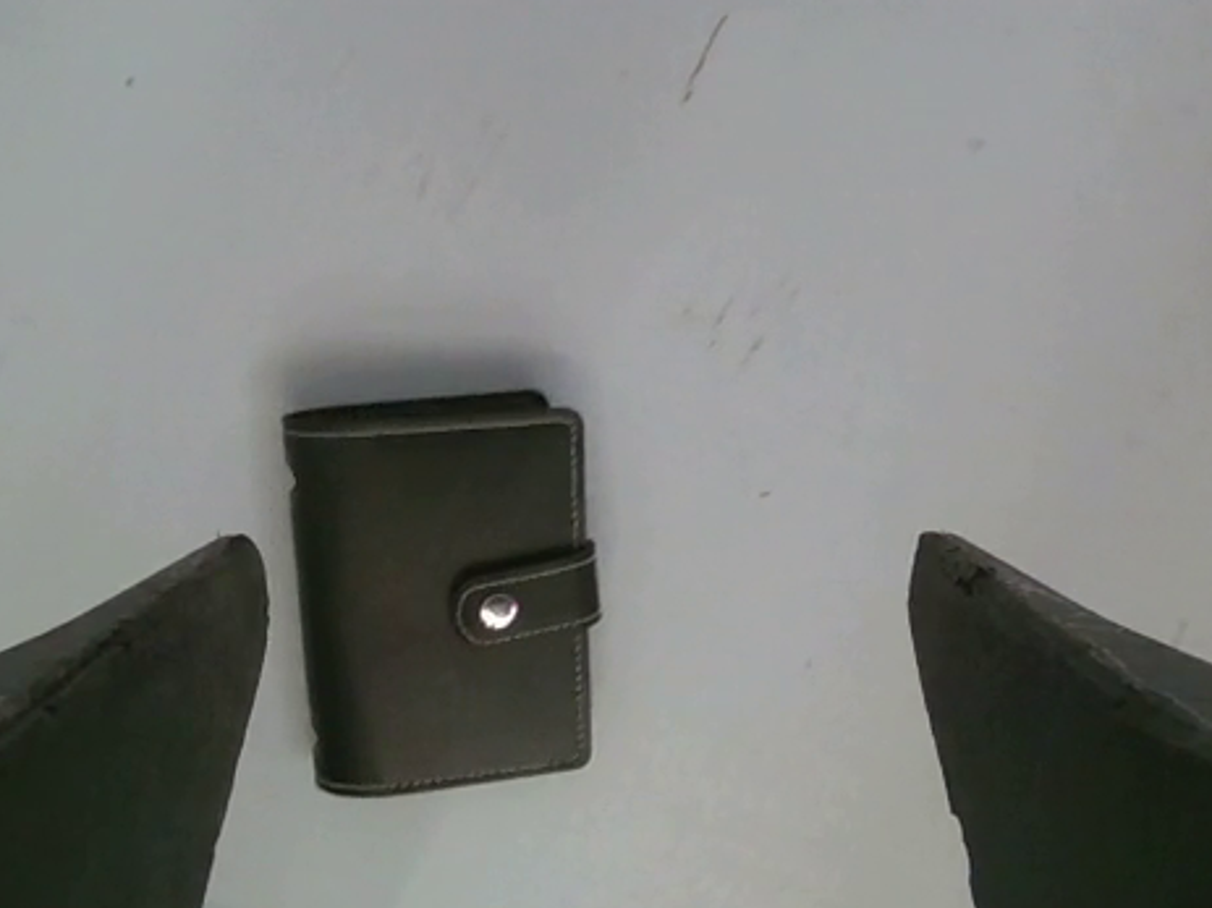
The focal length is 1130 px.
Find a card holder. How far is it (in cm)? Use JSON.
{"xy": [448, 569], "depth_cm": 29.8}
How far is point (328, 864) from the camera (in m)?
0.329
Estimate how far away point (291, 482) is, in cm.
30.8
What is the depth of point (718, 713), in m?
0.342
